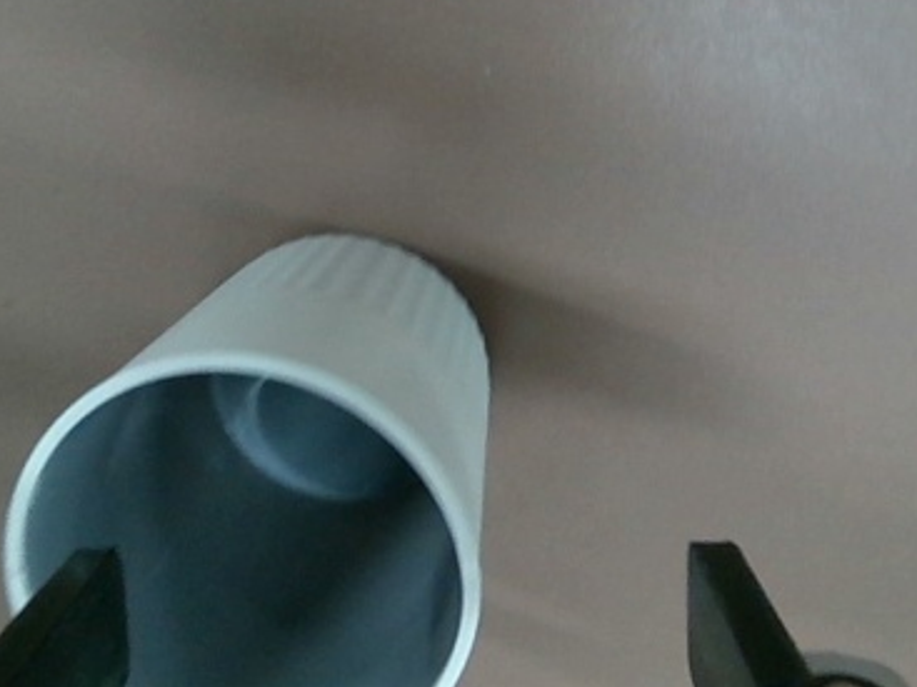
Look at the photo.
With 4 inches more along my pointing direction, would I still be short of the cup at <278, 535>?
nope

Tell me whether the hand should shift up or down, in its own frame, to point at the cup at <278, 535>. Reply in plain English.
To aim directly at the cup at <278, 535>, the end effector must shift, in its own frame, down.

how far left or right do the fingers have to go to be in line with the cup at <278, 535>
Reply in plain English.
The left/right gap between the gripper fingers and the cup at <278, 535> measures 1.4 inches left.

